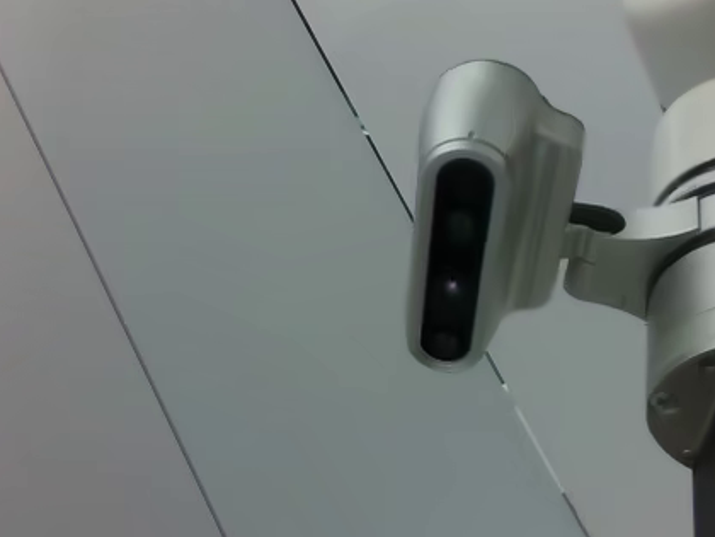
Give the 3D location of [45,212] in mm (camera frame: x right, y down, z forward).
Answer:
(-181, -33, 594)

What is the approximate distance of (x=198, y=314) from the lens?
651 millimetres

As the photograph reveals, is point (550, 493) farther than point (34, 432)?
Yes

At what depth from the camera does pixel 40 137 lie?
61.8 centimetres

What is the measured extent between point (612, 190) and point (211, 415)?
0.409 meters

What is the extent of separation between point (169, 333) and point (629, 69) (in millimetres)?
439

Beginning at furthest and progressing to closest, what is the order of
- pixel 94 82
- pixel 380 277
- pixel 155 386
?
pixel 380 277, pixel 94 82, pixel 155 386

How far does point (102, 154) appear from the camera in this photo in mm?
652

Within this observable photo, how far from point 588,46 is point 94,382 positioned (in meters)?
0.500

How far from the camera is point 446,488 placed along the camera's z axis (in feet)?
2.533

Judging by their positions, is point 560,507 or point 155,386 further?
point 560,507

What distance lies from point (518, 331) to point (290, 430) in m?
0.310

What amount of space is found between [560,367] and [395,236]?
179mm

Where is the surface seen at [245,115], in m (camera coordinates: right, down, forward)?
(-0.086, -0.119, 0.802)

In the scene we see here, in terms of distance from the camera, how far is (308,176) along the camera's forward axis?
83.3 cm

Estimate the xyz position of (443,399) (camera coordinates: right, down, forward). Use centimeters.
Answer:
(6.8, 10.5, 83.1)

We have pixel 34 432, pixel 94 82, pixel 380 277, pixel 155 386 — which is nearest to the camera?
pixel 34 432

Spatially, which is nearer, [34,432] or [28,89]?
[34,432]

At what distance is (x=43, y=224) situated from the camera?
1.929ft

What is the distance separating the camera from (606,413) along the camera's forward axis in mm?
887

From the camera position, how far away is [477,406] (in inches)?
34.17

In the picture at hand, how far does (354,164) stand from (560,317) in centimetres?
21.8

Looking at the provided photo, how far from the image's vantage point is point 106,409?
0.559 m
